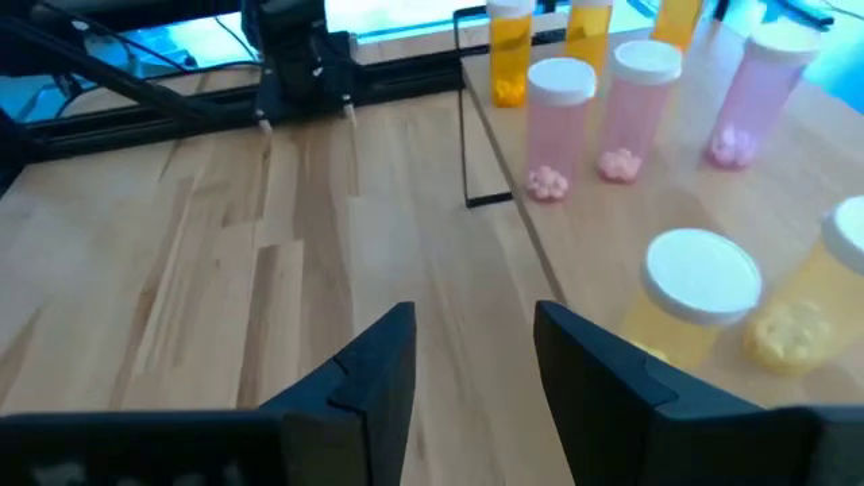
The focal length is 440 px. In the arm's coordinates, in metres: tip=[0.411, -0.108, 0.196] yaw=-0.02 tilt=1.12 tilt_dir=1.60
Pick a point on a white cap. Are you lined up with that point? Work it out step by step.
White cap: pixel (699, 272)
Going straight down, the gripper lands: below the picture
Offset right in the picture ≈ 0.055 m
Offset up in the picture ≈ 0.008 m
Picture right, in the arm's axes = (cos(yaw), sin(yaw)) = (cos(-0.02), sin(-0.02)) = (1.000, -0.020)
Picture up, in the arm's axes = (-sin(yaw), cos(yaw)) = (0.020, 1.000)
Move = offset right × picture right + offset up × picture up = 0.055 × (1.000, -0.020) + 0.008 × (0.020, 1.000) = (0.055, 0.007) m
Goal = tip + move = (0.411, -0.108) + (0.055, 0.007) = (0.466, -0.101) m
Length of the move = √(0.055² + 0.007²) = 0.055 m
Lined up (within 0.02 m)? 0.055 ≥ 0.02, so no
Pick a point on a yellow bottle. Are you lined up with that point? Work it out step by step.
Yellow bottle: pixel (517, 41)
Going straight down, the gripper lands: below the picture
Offset right in the picture ≈ 0.030 m
Offset up in the picture ≈ 0.185 m
Picture right, in the arm's axes = (cos(yaw), sin(yaw)) = (cos(-0.02), sin(-0.02)) = (1.000, -0.020)
Picture up, in the arm's axes = (-sin(yaw), cos(yaw)) = (0.020, 1.000)
Move = offset right × picture right + offset up × picture up = 0.030 × (1.000, -0.020) + 0.185 × (0.020, 1.000) = (0.034, 0.184) m
Goal = tip + move = (0.411, -0.108) + (0.034, 0.184) = (0.445, 0.076) m
Length of the move = √(0.034² + 0.184²) = 0.187 m
Lined up (within 0.02 m)? 0.187 ≥ 0.02, so no
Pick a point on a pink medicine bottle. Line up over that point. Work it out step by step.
Pink medicine bottle: pixel (780, 49)
Going straight down, the gripper lands: below the picture
Offset right in the picture ≈ 0.127 m
Offset up in the picture ≈ 0.116 m
Picture right, in the arm's axes = (cos(yaw), sin(yaw)) = (cos(-0.02), sin(-0.02)) = (1.000, -0.020)
Picture up, in the arm's axes = (-sin(yaw), cos(yaw)) = (0.020, 1.000)
Move = offset right × picture right + offset up × picture up = 0.127 × (1.000, -0.020) + 0.116 × (0.020, 1.000) = (0.129, 0.113) m
Goal = tip + move = (0.411, -0.108) + (0.129, 0.113) = (0.540, 0.005) m
Length of the move = √(0.129² + 0.113²) = 0.171 m
Already lined up (within 0.02 m)? 0.171 ≥ 0.02, so no
